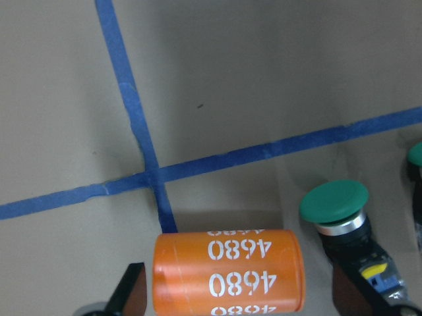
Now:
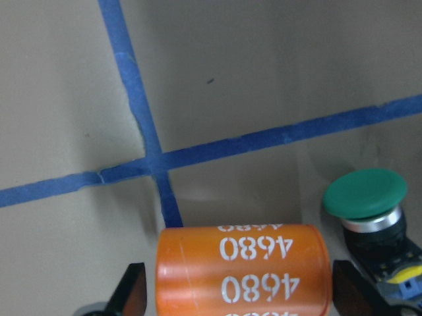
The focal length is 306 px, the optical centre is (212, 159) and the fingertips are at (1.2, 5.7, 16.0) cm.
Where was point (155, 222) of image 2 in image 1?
[153, 229]
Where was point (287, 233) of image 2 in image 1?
[267, 236]
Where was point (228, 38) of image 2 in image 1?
[215, 70]
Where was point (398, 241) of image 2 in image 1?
[363, 243]
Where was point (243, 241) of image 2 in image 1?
[228, 243]
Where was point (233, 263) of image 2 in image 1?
[219, 262]
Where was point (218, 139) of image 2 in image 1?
[207, 156]
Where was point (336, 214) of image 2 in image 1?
[310, 220]
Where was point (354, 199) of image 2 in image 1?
[324, 206]
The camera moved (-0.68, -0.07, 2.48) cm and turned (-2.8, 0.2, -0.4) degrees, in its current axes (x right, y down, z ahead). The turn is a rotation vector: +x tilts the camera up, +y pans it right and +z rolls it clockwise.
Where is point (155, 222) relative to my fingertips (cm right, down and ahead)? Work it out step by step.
Match in image 1: (153, 229)
Lens distortion: small
Without the rotation = (153, 229) rotated by (2.8, -0.2, 0.4) degrees = (152, 213)
Disparity in y = 213 − 222 = -9 px, too small to triangulate
Depth by eye ≈ 17.6 cm
Right of the camera = (x − centre x) × depth / focal length = (155 − 212) × 17.6 / 306 = -3.3 cm
Down from the camera = (y − centre y) × depth / focal length = (222 − 159) × 17.6 / 306 = 3.6 cm
From the fingertips = (right, down, depth) − fingertips = (-3.3, 3.6, 17.6) − (1.2, 5.7, 16.0) = (-4.5, -2.1, 1.6) cm
Would closing now pinch that exact spot? no
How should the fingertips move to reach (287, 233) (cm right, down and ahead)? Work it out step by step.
Match in image 1: (267, 236)
Lens distortion: small
Without the rotation = (267, 236) rotated by (2.8, -0.2, 0.4) degrees = (265, 221)
Disparity in x = 265 − 287 = -22 px
Pixels from centre = 265 − 212 = 53 px
Depth = (focal length × move right − pixels from centre × move ahead) / disparity = (306 × (-0.68) − 53 × 2.48) / (-22) = (-208.08 − 131.44) / (-22) = -339.52 / (-22) = 15.4 cm
Right of the camera = (x − centre x) × depth / focal length = (287 − 212) × 15.4 / 306 = 3.8 cm
Down from the camera = (y − centre y) × depth / focal length = (233 − 159) × 15.4 / 306 = 3.7 cm
From the fingertips = (right, down, depth) − fingertips = (3.8, 3.7, 15.4) − (1.2, 5.7, 16.0) = (2.6, -2.0, -0.6) cm
Would closing now pinch that exact spot? no
